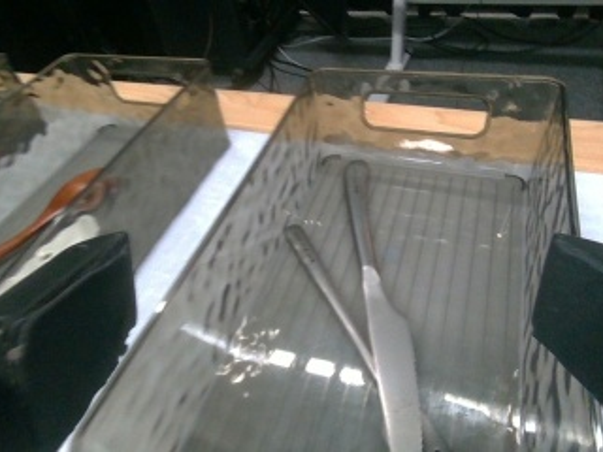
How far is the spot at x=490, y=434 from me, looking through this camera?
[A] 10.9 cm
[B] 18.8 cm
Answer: [B]
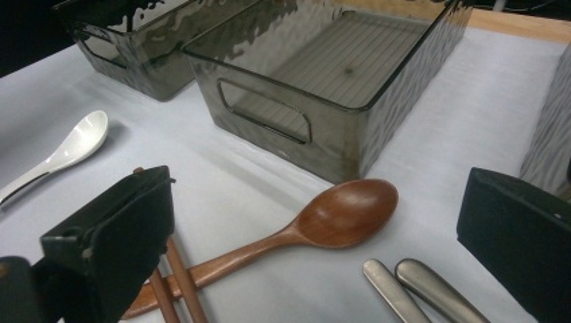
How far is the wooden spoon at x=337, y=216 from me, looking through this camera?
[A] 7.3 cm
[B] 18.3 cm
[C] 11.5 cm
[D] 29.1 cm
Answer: [B]
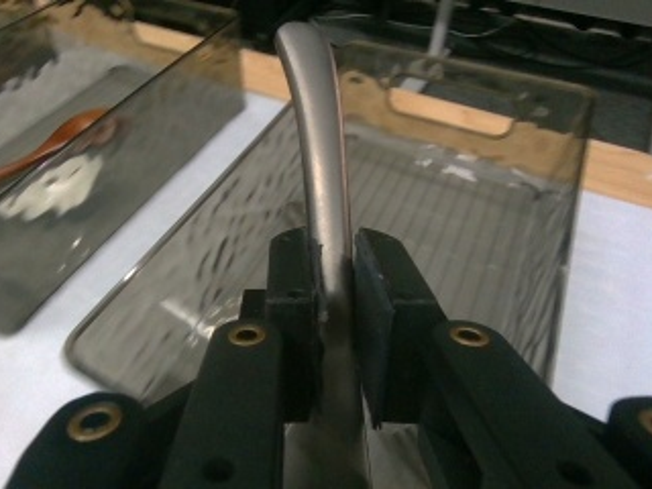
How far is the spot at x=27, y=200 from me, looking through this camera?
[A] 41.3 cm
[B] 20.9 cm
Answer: [B]
